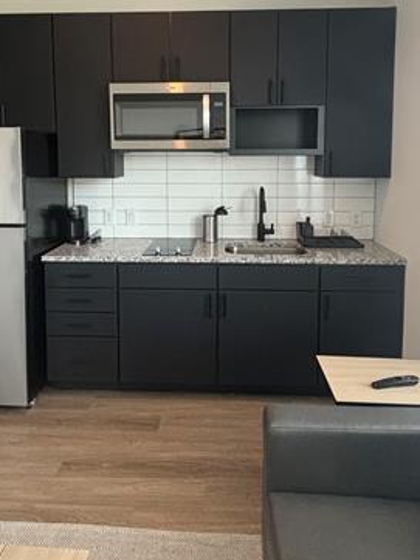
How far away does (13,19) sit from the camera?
2835mm

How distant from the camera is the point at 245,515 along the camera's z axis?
2.24 meters

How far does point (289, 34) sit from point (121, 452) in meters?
2.63

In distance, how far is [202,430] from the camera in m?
2.82

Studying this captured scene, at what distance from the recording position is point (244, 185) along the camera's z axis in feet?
11.0

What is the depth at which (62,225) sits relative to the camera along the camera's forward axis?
10.9 feet

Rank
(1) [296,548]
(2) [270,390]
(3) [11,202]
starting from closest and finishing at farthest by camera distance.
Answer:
(1) [296,548], (3) [11,202], (2) [270,390]

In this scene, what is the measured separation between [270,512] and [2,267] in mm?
2011

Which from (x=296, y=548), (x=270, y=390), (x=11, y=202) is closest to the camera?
(x=296, y=548)

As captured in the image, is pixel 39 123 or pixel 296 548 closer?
pixel 296 548

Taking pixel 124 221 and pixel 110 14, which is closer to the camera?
pixel 110 14

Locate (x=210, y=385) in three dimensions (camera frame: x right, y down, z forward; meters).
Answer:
(-0.01, 0.62, 3.17)

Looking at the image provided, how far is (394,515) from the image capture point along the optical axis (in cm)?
159

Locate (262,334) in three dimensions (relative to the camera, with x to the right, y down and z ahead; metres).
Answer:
(0.32, 0.29, 3.06)

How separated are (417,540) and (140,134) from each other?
2.48 meters

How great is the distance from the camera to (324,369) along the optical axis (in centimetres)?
213

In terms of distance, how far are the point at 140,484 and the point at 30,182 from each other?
1741 millimetres

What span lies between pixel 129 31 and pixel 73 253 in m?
1.49

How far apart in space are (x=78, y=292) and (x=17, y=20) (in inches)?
71.9

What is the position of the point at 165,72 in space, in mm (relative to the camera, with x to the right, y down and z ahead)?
(-298, -1382, 2911)

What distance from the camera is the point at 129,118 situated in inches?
117

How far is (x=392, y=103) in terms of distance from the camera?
295 cm

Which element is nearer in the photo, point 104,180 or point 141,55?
point 141,55
